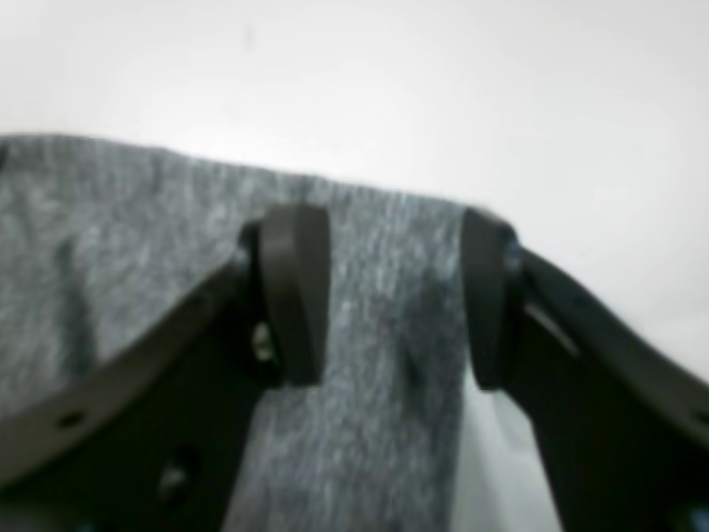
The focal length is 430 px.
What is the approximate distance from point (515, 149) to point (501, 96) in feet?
0.078

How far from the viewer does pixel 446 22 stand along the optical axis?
0.598 feet

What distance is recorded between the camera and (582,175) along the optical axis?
154 millimetres

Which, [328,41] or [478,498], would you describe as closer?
[478,498]

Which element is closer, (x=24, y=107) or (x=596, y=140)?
(x=596, y=140)

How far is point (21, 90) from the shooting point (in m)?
0.234

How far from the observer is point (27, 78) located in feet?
0.769

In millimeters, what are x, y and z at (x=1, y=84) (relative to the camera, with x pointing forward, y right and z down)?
(238, -180, -93)

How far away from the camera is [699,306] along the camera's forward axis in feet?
0.438

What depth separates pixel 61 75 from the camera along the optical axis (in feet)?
0.751

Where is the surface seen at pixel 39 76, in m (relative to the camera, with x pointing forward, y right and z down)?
(0.232, -0.158, -0.095)

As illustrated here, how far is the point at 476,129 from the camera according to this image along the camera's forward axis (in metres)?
0.169

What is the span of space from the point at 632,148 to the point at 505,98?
0.051m

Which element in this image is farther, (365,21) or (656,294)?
(365,21)

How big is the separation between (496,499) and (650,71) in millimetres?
165

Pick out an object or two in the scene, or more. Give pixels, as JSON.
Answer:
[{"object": "t-shirt", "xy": [46, 254]}]

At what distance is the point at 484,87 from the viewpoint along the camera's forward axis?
0.172m
